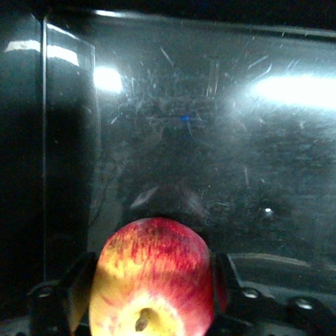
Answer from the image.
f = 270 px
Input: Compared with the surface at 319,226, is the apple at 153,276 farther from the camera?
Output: No
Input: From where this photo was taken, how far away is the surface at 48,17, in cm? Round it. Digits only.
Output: 16
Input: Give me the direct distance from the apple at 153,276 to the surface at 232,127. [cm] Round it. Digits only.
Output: 9
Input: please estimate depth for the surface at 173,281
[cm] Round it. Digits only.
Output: 12
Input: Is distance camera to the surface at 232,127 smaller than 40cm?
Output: Yes
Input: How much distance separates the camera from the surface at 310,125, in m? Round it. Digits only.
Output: 0.16
